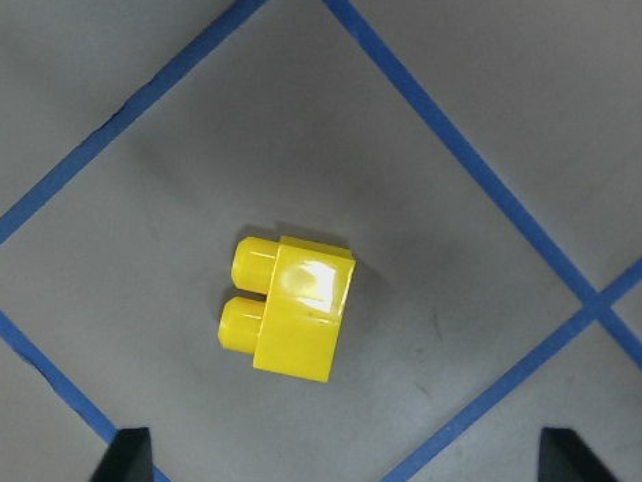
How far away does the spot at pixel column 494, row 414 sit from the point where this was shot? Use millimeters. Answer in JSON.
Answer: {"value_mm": 337}
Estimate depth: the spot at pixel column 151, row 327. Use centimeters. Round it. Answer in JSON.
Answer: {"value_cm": 31}
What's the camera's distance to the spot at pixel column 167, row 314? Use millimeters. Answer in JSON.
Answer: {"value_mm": 314}
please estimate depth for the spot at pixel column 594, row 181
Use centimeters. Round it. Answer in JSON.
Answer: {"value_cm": 32}
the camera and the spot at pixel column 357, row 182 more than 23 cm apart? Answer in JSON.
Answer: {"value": true}
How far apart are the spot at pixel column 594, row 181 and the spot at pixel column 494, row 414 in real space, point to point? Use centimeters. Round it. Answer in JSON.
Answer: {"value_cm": 13}
